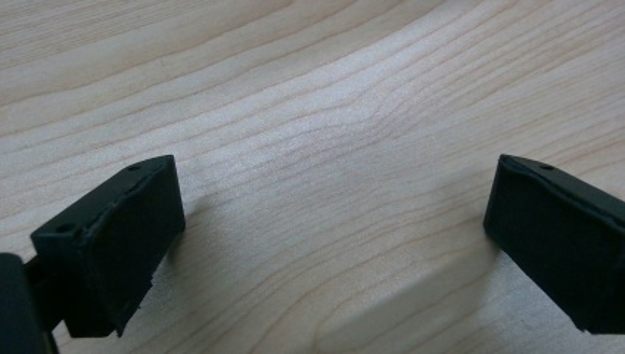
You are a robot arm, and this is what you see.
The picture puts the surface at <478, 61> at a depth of 4.8 inches.
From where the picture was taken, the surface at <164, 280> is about 3.6 inches away.
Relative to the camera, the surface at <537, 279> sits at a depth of 2.9 inches.
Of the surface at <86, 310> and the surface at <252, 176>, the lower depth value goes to the surface at <86, 310>.
